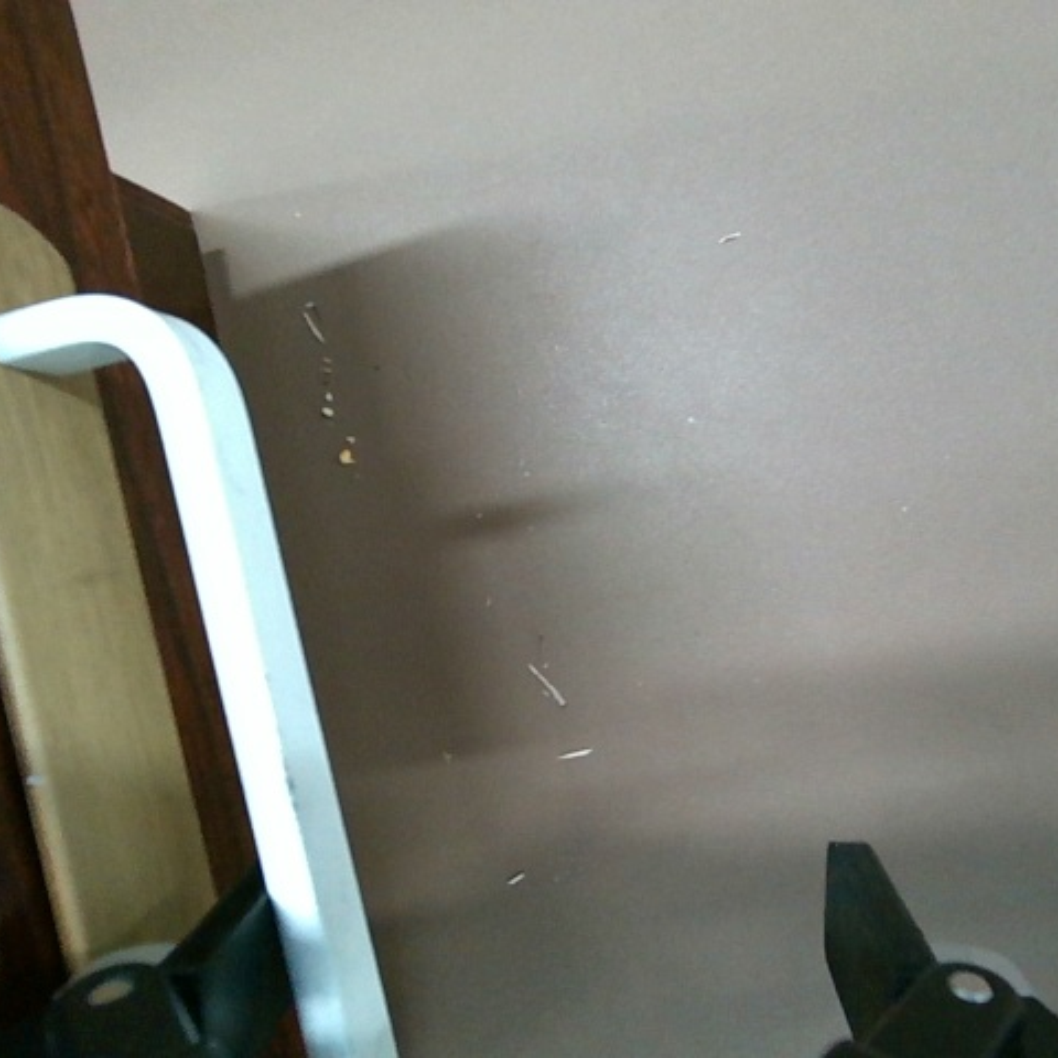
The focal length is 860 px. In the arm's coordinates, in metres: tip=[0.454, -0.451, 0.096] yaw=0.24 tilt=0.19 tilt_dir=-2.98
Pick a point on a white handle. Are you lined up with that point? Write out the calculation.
White handle: pixel (82, 331)
Where the gripper would land: (662, 711)
Offset right in the image ~ -0.064 m
Offset up in the image ~ 0.097 m
Image right, in the arm's axes = (cos(yaw), sin(yaw)) = (cos(0.24), sin(0.24)) = (0.971, 0.238)
Image up, in the arm's axes = (-sin(yaw), cos(yaw)) = (-0.238, 0.971)
Move = offset right * image right + offset up * image up = -0.064 * (0.971, 0.238) + 0.097 * (-0.238, 0.971) = (-0.085, 0.079) m
Goal = tip + move = (0.454, -0.451) + (-0.085, 0.079) = (0.369, -0.372) m
Distance to move = sqrt((-0.085)**2 + 0.079**2) = 0.116 m
Lined up (within 0.02 m)? 0.116 >= 0.02, so no
